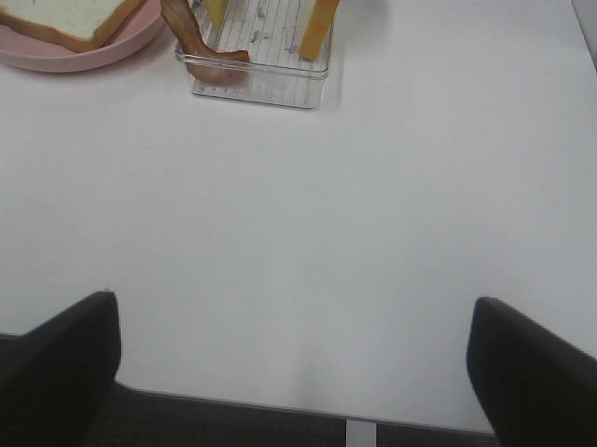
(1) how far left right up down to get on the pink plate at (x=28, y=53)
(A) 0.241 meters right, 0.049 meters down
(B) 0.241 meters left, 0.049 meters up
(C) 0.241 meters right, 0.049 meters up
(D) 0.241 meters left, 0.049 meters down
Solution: B
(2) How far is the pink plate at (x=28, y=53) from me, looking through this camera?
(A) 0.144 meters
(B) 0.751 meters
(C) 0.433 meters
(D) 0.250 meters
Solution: C
